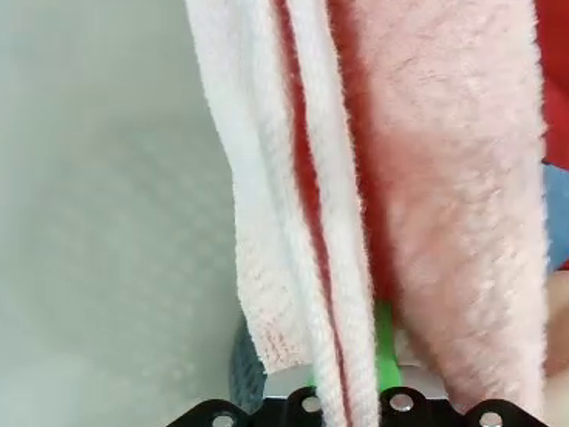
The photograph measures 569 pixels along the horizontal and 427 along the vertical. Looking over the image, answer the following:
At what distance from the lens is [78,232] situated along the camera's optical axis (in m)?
0.500

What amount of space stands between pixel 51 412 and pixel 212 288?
0.224 metres

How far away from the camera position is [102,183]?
495 millimetres

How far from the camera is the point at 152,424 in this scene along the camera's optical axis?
563mm

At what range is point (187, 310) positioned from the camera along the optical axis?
54.2 cm

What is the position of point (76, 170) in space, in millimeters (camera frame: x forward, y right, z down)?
(487, -190, -37)

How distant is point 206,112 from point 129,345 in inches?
9.51

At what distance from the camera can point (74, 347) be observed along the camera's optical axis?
0.524m

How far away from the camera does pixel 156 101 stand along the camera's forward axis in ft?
1.605

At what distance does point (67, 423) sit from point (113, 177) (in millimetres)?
271

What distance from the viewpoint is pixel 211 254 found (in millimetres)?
535

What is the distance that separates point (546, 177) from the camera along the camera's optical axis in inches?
65.80

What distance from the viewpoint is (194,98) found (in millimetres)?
497

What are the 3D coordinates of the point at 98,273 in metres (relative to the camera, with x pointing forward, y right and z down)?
(0.513, -0.178, 0.057)

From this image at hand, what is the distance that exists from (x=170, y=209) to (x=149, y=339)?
0.135m

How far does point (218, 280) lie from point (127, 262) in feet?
0.296

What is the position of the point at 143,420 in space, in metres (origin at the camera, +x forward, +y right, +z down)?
(0.560, -0.153, 0.220)

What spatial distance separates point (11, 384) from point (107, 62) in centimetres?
33.7
